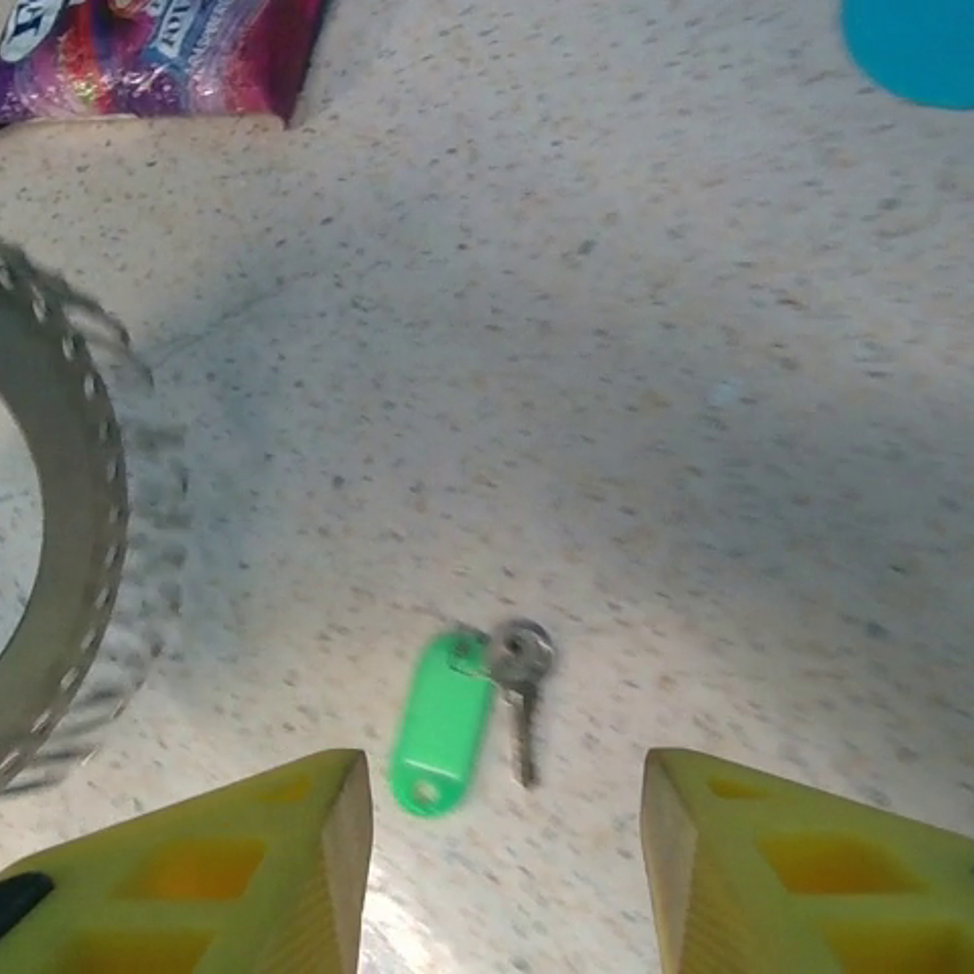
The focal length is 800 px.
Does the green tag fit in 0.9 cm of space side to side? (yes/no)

no

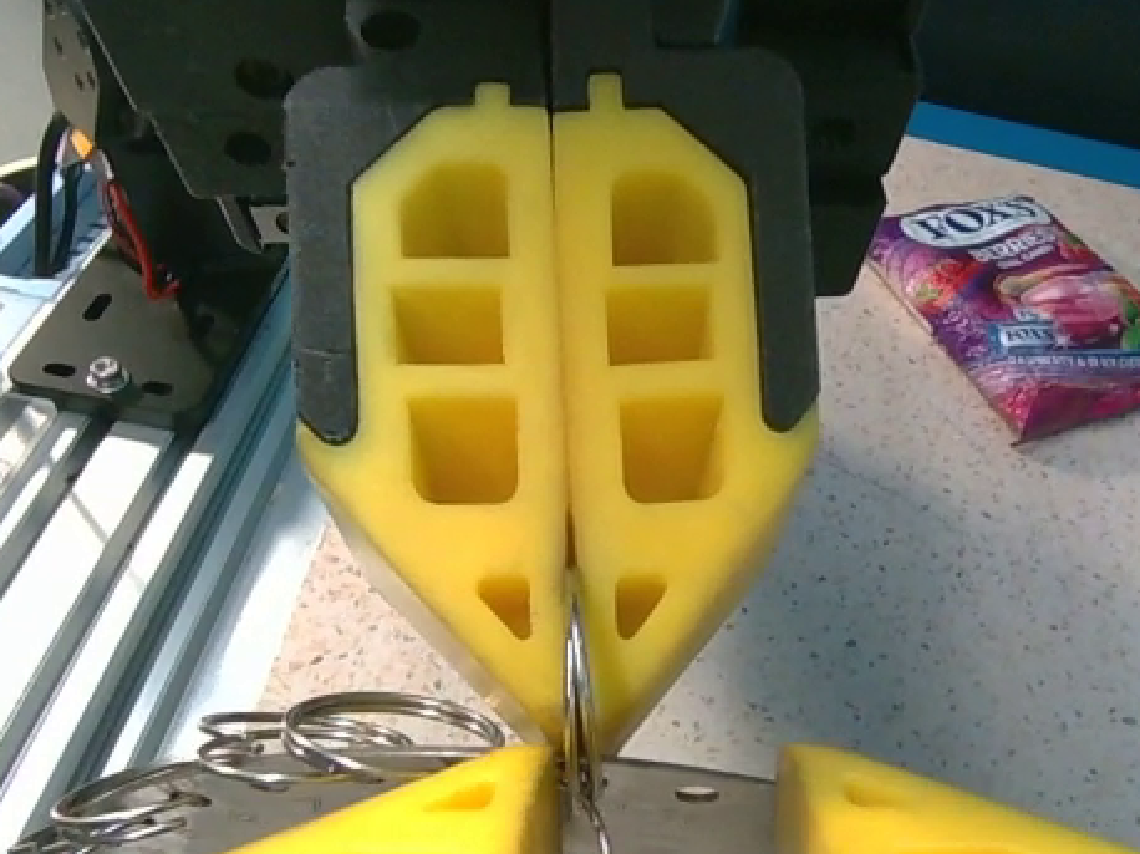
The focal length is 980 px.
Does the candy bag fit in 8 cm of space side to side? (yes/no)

no

